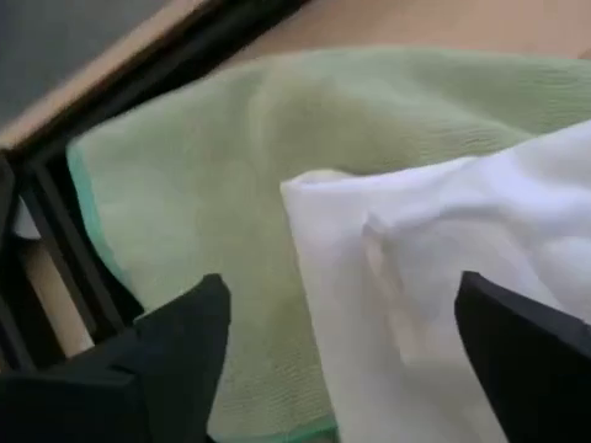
**Question:** So how far away from us is the surface at [57, 218] in this picture? Use mm. Number only.
**Answer:** 207

**Question:** So how far away from us is the surface at [1, 243] in this picture? Use mm. Number only.
**Answer:** 208

**Question:** So how far away from us is the surface at [336, 90] in this picture? Use mm. Number only.
**Answer:** 176

**Question:** So how far away from us is the surface at [65, 159] in this picture? Use mm. Number only.
**Answer:** 210

**Question:** So how far away from us is the surface at [576, 406] in this picture? Use mm. Number only.
**Answer:** 62

**Question:** So how far away from us is the surface at [286, 47] in this picture? Use mm. Number only.
**Answer:** 201

